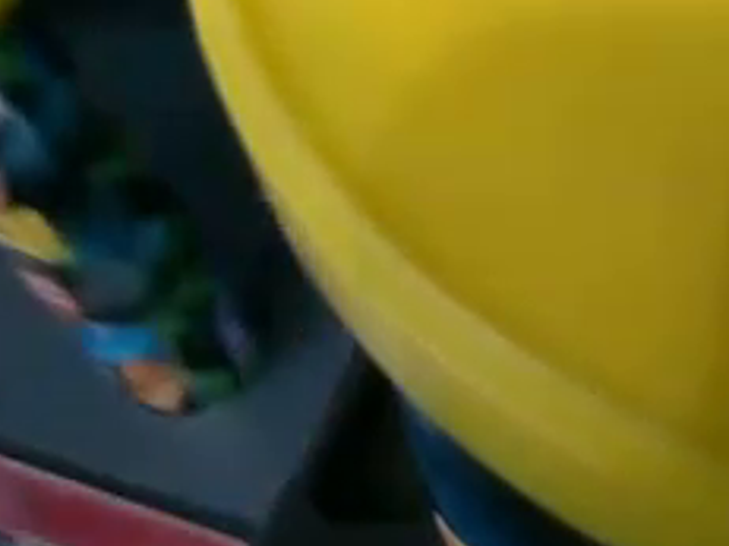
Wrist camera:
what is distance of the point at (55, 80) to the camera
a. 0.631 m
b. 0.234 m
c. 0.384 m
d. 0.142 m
c.
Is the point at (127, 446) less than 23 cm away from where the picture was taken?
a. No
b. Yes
a.
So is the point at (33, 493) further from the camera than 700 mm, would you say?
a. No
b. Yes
a.
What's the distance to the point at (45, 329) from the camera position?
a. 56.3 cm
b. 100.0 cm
a.
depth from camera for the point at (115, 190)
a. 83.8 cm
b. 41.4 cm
b.
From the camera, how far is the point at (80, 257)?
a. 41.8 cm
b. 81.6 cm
a.
